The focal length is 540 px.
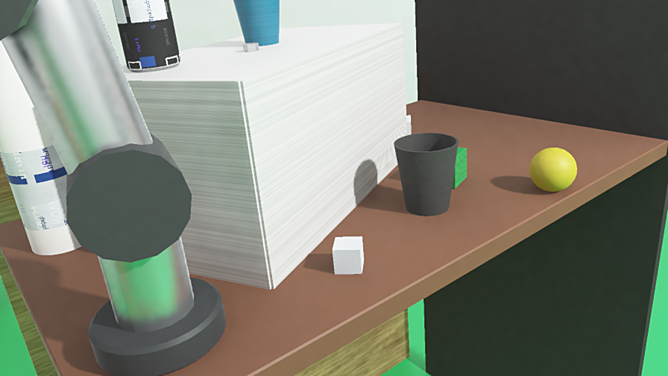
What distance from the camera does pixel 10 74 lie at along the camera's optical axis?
27.10 inches

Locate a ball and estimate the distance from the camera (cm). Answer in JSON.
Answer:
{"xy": [552, 169], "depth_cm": 78.3}

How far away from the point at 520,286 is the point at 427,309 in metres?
0.40

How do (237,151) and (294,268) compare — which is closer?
(237,151)

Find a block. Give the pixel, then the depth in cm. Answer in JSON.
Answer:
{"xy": [348, 255], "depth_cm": 64.1}

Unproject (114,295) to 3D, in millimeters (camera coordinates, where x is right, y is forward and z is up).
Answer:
(-208, 510, -102)

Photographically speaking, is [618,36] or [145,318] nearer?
[145,318]

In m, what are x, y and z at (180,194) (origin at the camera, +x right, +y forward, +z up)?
(-0.134, 0.471, -0.006)

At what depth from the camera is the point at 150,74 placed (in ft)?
2.10

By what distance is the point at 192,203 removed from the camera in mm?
635

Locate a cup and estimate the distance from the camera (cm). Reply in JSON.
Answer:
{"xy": [426, 171], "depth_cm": 74.3}

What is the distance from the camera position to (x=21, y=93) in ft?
2.27

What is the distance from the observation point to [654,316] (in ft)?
6.43

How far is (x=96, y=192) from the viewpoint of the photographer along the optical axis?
17.33 inches

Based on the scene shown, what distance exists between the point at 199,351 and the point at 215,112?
0.24 m

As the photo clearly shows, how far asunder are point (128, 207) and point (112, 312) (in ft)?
0.52

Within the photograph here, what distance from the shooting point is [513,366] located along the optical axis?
1.47 meters

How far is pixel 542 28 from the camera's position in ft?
3.65

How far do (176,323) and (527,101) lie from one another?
3.089 feet

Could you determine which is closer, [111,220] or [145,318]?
[111,220]
